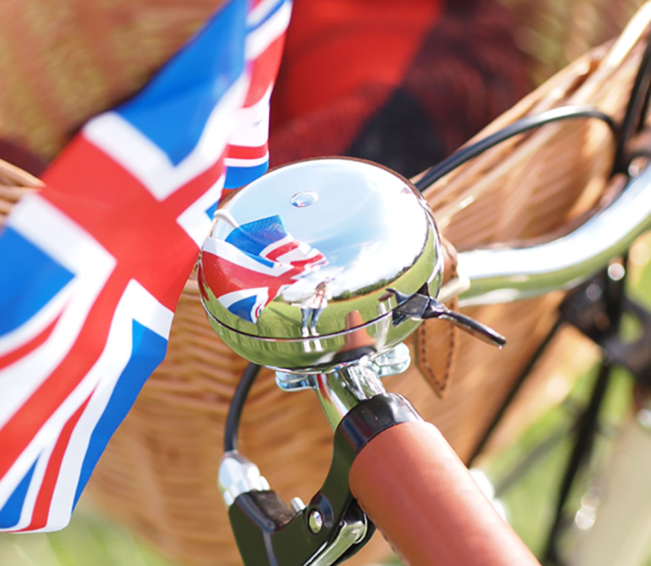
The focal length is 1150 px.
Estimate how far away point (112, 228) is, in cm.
25.2
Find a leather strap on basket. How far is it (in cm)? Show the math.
Location: (438, 336)
Edges: (436, 394), (449, 243)
Span in pixels = √((449 - 436)² + (394 - 243)²) = 152 px
True span ≈ 4.8 cm
Distance = focal length · true span / span in pixels = 1150 · 4.8 / 152 = 36.3 cm
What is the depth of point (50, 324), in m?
0.250
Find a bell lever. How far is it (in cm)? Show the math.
Location: (440, 311)
Edges: (383, 296), (505, 339)
Span in pixels = √((505 - 383)² + (339 - 296)²) = 129 px
True span ≈ 3.3 cm
Distance = focal length · true span / span in pixels = 1150 · 3.3 / 129 = 29.4 cm
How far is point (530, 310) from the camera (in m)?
0.470
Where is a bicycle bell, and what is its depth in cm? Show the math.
Location: (318, 265)
Edges: (205, 308), (433, 219)
Span in pixels = √((433 - 205)² + (308 - 219)²) = 245 px
True span ≈ 6.0 cm
Distance = focal length · true span / span in pixels = 1150 · 6.0 / 245 = 28.2 cm
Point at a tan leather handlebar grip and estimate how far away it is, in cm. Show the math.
Location: (431, 501)
Edges: (364, 446), (539, 564)
Span in pixels = √((539 - 364)² + (564 - 446)²) = 211 px
True span ≈ 4.8 cm
Distance = focal length · true span / span in pixels = 1150 · 4.8 / 211 = 26.2 cm
